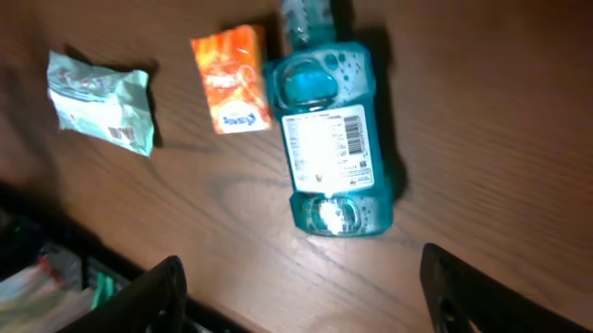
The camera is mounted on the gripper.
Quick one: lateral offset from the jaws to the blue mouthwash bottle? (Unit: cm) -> right 2.2 centimeters
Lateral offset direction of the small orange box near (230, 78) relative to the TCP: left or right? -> left
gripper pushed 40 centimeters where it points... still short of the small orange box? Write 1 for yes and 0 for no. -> 0
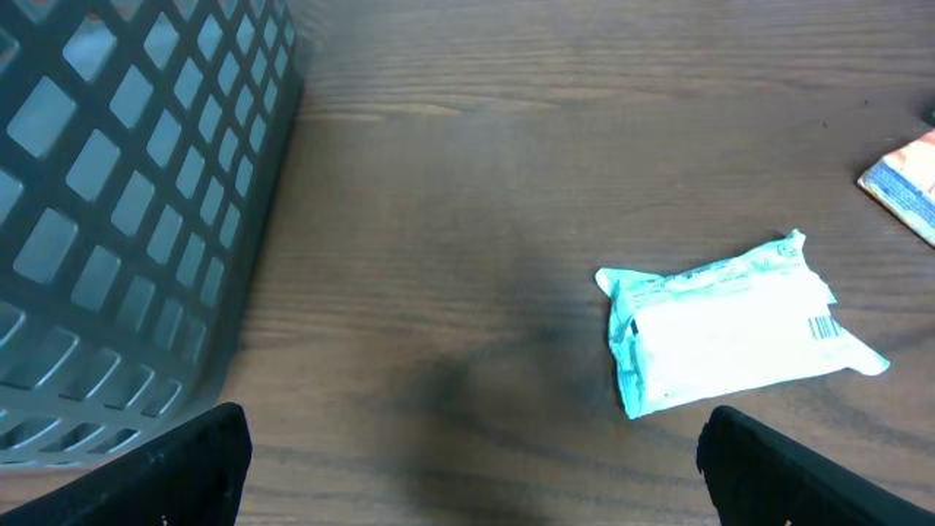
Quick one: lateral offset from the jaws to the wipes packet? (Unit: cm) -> right 13.1 centimeters
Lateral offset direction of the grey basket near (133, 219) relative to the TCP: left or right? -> left
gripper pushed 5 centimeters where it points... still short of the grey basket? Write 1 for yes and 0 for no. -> 1
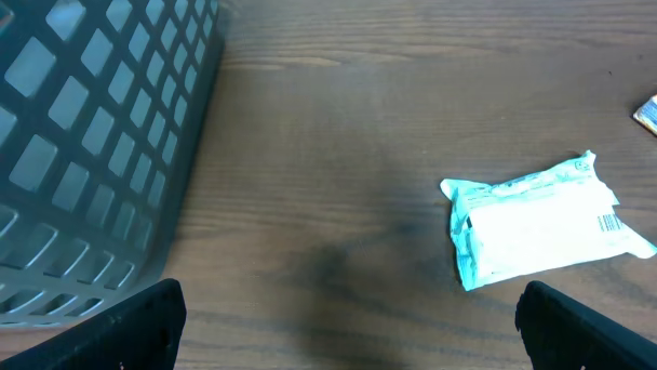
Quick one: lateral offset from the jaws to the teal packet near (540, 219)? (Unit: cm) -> right 13.1 centimeters
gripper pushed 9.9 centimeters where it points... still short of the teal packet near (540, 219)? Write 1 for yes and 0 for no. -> 1
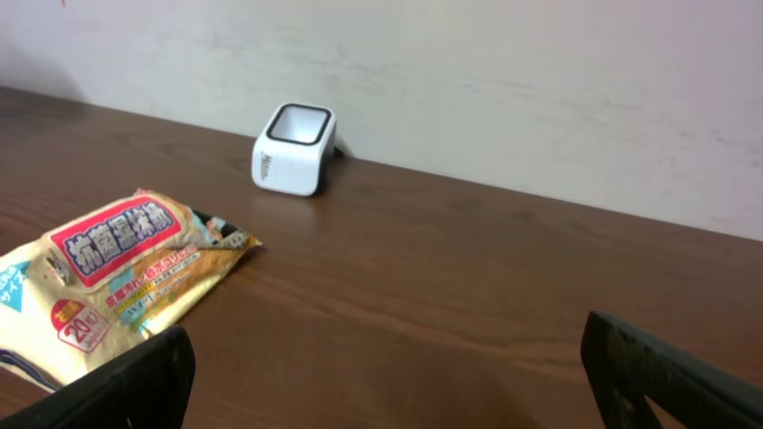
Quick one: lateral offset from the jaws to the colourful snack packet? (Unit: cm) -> left 18.3 centimeters
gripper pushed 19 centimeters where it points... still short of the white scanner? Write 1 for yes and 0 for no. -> 1
